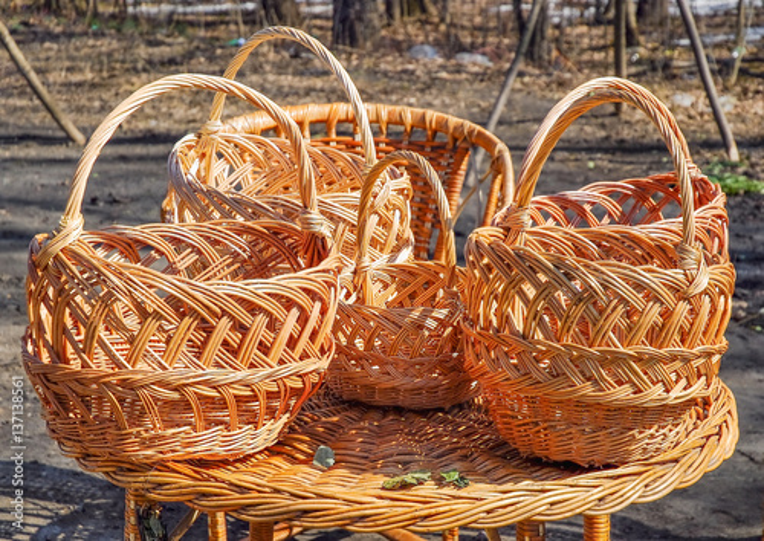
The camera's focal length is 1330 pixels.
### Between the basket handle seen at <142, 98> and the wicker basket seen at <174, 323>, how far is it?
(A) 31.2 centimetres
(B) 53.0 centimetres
A

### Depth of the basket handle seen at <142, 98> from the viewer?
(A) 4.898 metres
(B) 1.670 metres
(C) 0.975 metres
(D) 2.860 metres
B

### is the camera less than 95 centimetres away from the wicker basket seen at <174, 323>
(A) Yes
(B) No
B

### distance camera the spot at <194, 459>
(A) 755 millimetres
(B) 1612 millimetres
B

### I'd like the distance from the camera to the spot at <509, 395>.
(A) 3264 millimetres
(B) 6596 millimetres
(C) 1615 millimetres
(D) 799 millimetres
C

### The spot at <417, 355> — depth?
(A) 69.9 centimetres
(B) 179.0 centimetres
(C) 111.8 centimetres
B

